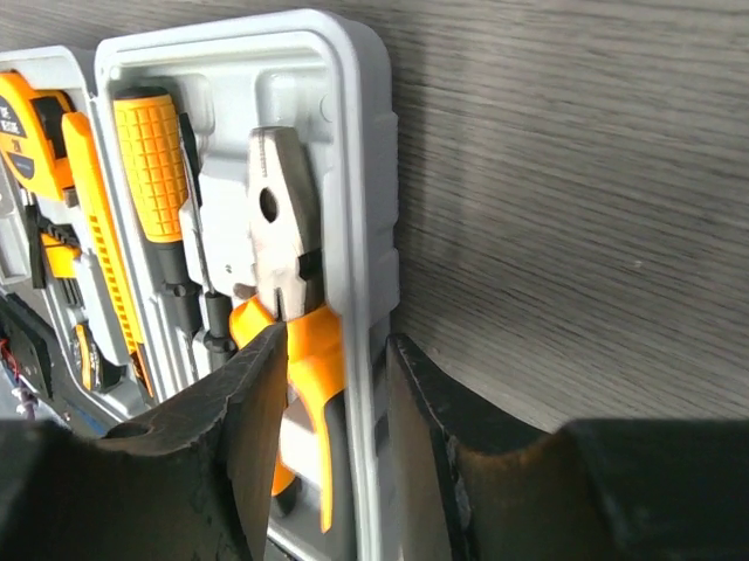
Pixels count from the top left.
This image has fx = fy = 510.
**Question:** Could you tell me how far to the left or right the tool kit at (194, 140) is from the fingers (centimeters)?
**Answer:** Left by 5.0 centimeters

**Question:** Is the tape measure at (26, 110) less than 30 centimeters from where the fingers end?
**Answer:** Yes

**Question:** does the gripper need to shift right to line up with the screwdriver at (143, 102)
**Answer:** No

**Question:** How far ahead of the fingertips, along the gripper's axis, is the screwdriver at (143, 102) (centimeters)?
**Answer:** 7.8 centimeters

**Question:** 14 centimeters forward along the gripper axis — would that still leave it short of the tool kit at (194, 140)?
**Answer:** No

